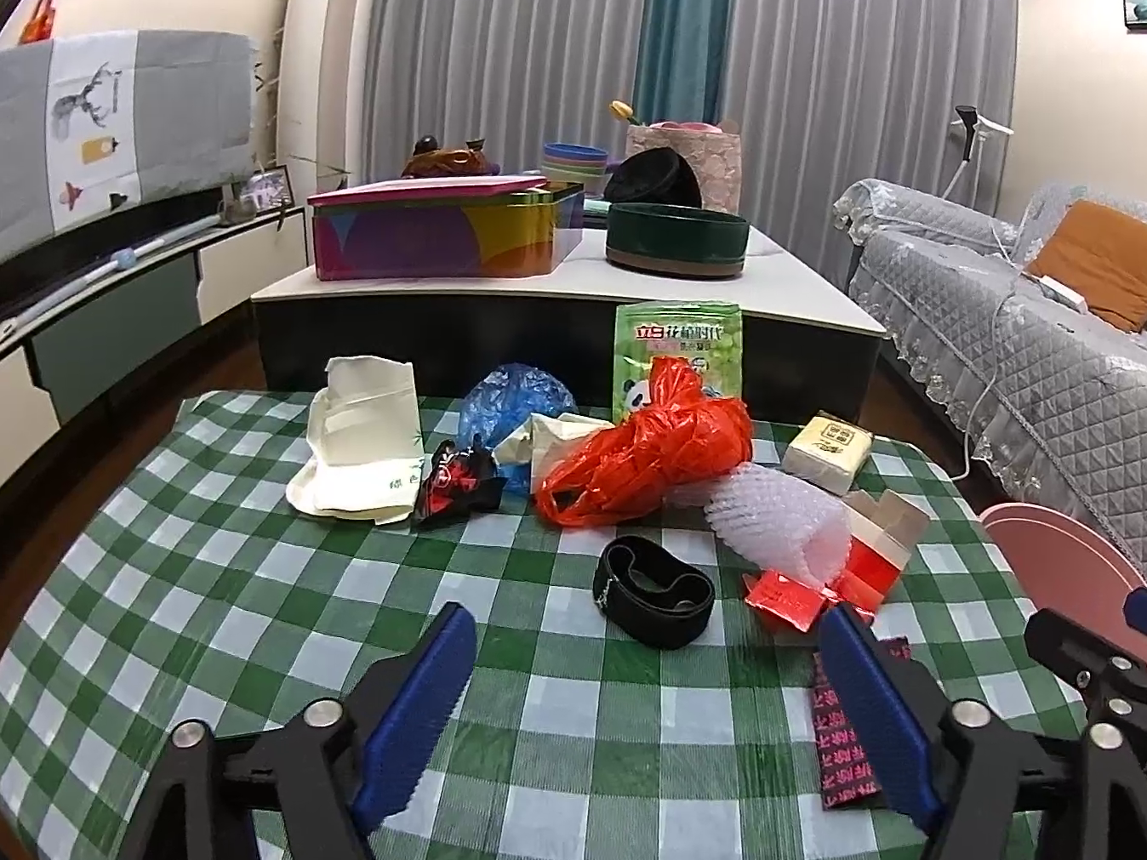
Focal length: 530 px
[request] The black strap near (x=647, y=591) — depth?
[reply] 250 millimeters.
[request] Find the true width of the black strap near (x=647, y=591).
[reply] 60 millimeters.
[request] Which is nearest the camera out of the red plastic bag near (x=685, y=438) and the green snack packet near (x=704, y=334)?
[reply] The red plastic bag.
